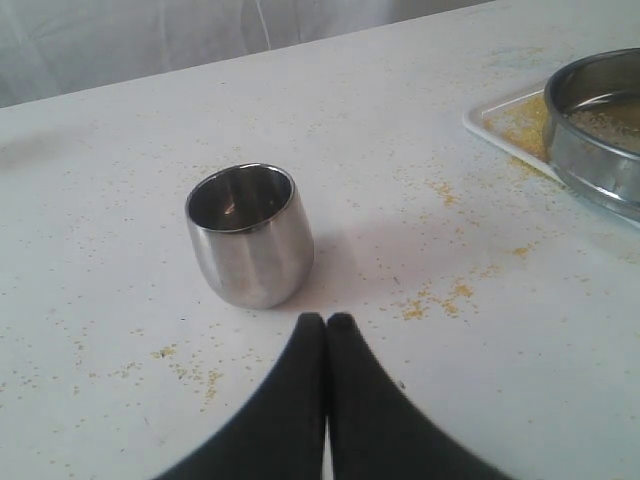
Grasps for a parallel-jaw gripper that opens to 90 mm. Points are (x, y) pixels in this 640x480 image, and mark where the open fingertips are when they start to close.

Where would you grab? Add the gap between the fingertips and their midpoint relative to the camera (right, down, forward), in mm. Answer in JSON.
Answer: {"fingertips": [[178, 255], [319, 213]], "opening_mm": 90, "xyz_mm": [-42, 10, 306]}

